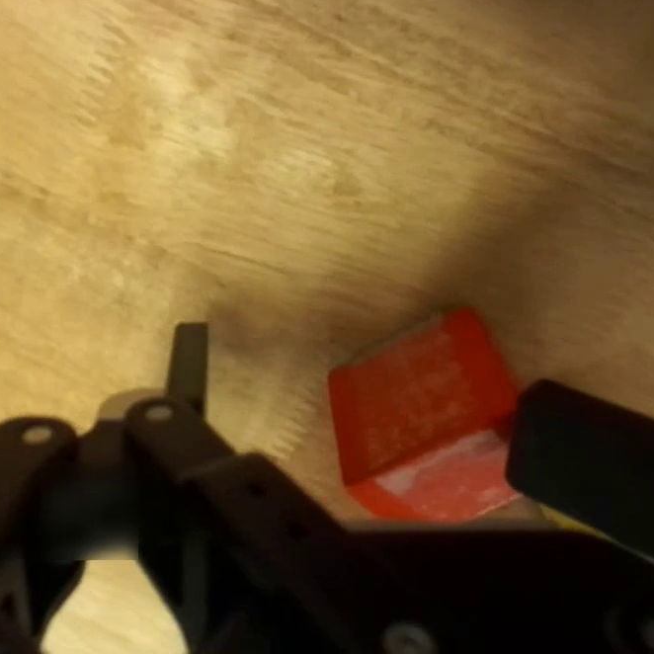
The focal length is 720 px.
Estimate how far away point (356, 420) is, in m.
0.17
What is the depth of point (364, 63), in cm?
16.2
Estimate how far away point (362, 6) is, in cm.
15.8
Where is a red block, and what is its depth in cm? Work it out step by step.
Location: (423, 398)
Edges: (342, 470), (515, 390)
Span in pixels = sqrt((515 - 342)^2 + (470 - 390)^2) = 191 px
Real span: about 4.0 cm
Depth = focal length * real span / span in pixels = 720 * 4.0 / 191 = 15.1 cm
